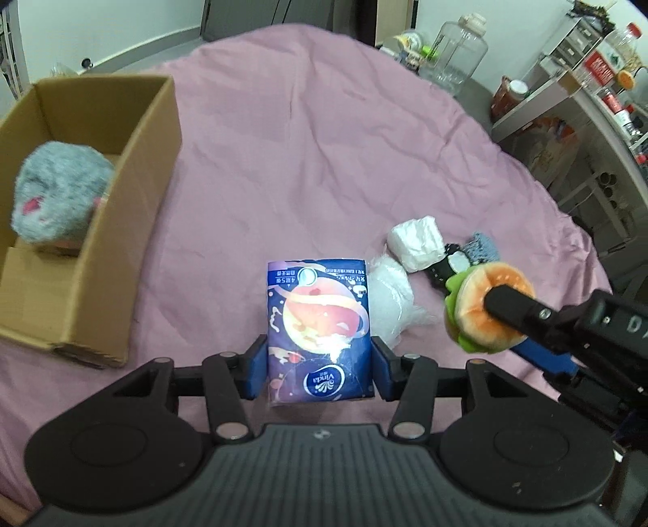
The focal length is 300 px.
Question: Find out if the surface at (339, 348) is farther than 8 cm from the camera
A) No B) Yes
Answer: B

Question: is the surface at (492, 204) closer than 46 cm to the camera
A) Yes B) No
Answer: A

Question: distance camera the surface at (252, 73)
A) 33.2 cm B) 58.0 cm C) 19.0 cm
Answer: A

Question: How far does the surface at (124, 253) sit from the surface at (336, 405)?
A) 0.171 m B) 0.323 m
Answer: A

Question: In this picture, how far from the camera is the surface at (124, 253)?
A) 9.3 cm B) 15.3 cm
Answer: B

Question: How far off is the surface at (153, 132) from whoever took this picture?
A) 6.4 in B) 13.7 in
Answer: A

